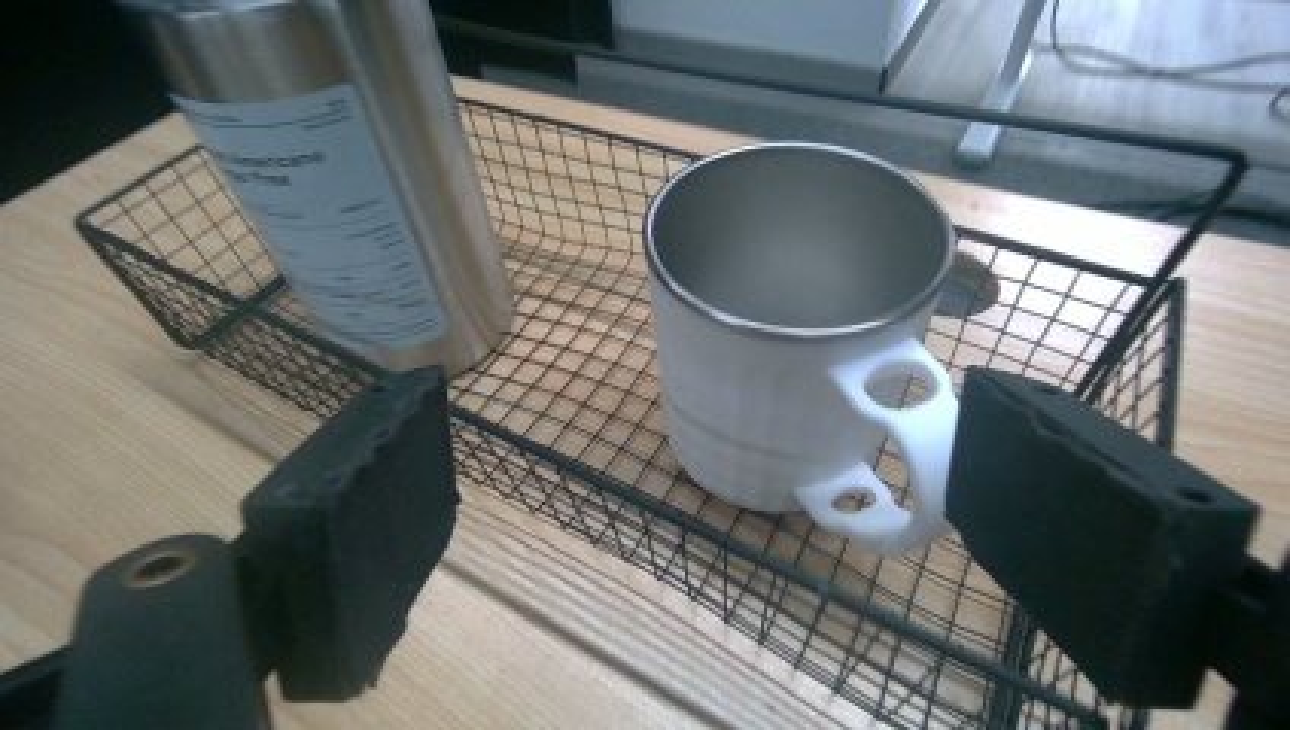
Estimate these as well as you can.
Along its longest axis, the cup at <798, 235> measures 118 mm.
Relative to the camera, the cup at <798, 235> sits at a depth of 233 mm.
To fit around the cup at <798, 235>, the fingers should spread 73 mm.
